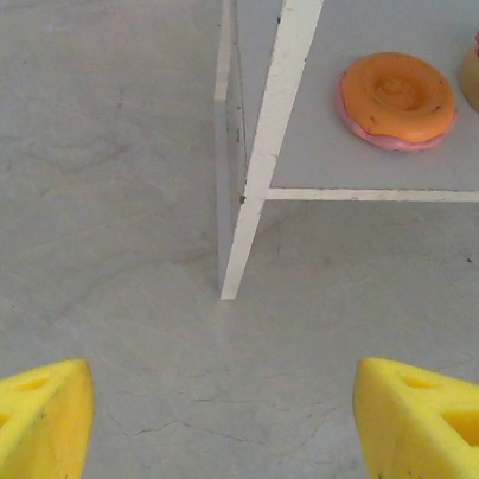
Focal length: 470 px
Q: Counting pixel columns from the left edge, does the orange disc come after the middle column?
A: no
B: yes
A: B
Q: Would pulling the orange disc to the left bring it closer to the centre of the photo?
A: no
B: yes
A: B
